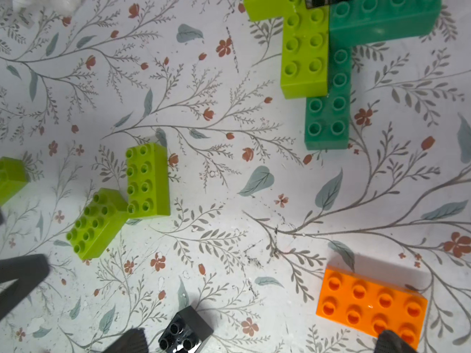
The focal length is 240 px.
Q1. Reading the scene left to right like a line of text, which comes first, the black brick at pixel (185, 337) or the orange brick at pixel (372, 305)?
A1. the black brick

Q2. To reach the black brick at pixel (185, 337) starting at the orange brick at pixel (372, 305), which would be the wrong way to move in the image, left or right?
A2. right

